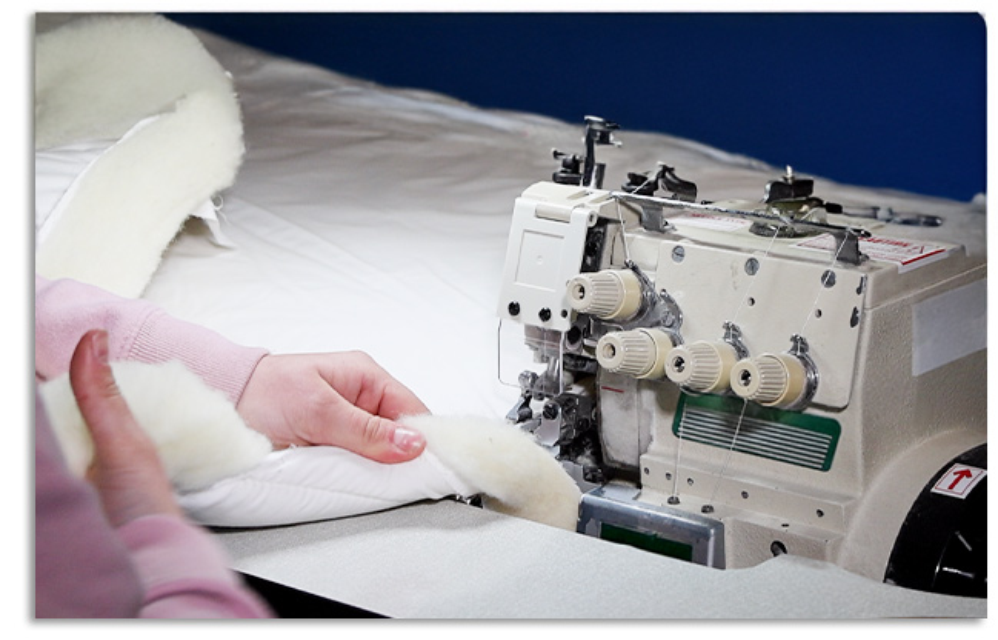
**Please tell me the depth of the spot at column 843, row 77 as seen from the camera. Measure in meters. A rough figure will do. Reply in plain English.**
Estimated at 1.3 m.

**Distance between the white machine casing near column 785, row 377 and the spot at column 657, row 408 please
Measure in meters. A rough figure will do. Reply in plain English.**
That's roughly 0.1 m.

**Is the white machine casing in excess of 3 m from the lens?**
No

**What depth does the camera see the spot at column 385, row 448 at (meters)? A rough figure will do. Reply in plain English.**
The depth is 1.2 m.

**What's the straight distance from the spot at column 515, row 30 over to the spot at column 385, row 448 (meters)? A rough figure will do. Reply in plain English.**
~0.3 m

